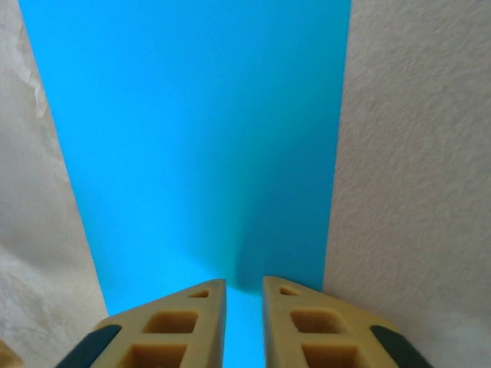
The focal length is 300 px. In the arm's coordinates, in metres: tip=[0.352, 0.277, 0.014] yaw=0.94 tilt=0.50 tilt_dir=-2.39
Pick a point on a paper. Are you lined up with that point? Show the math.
Paper: at (192, 139)
Spot straight below the gripper: (249, 286)
Error right in the image ≈ -0.017 m
Error up in the image ≈ 0.046 m
Image right, in the arm's axes = (cos(yaw), sin(yaw)) = (cos(0.94), sin(0.94)) = (0.590, 0.808)
Image up, in the arm's axes = (-sin(yaw), cos(yaw)) = (-0.808, 0.590)
Move = error right × image right + error up × image up = -0.017 × (0.590, 0.808) + 0.046 × (-0.808, 0.590) = (-0.047, 0.013) m
New position = tip + move = (0.352, 0.277) + (-0.047, 0.013) = (0.305, 0.290) m
Distance to move = √((-0.047)² + 0.013²) = 0.049 m
Lined up (within 0.02 m)? 0.049 ≥ 0.02, so no
